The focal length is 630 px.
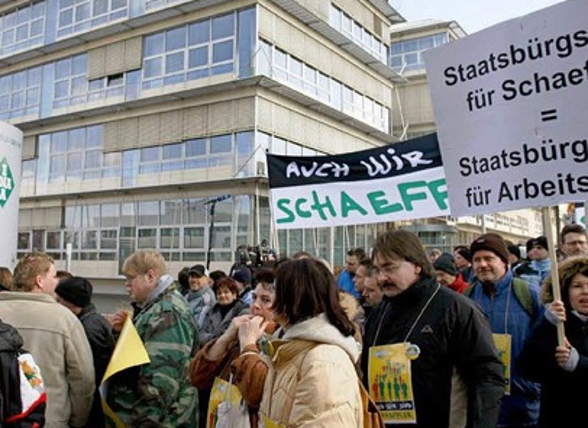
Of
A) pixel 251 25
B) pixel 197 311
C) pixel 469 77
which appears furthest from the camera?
pixel 251 25

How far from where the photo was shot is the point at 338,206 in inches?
309

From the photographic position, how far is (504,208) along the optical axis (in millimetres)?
3675

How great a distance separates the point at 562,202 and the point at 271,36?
20.3m

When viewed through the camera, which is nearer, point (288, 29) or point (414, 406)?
point (414, 406)

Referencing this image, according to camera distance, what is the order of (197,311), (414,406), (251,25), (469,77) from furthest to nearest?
(251,25) > (197,311) > (469,77) > (414,406)

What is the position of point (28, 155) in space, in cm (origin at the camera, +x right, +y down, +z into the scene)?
(-1178, -259, 2835)

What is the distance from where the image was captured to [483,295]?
4177 mm

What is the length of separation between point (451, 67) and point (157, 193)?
840 inches

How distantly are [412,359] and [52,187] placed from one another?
26.6 meters

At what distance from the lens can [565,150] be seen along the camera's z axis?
11.0 feet

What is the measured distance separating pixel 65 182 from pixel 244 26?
415 inches

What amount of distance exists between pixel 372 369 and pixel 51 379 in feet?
6.72

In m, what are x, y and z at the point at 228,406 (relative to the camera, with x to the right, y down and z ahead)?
(-0.35, 1.03, 3.46)

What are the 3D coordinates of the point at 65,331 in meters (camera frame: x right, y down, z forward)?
(-1.42, 0.73, 4.02)

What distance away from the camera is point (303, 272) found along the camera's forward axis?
101 inches

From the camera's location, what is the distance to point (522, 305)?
4.03 meters

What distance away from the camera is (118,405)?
3756mm

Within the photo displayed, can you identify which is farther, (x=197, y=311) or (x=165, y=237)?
(x=165, y=237)

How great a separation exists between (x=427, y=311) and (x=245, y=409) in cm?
111

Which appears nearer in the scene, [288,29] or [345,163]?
[345,163]

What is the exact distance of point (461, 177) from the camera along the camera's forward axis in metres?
3.80

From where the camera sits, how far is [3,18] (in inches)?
1184
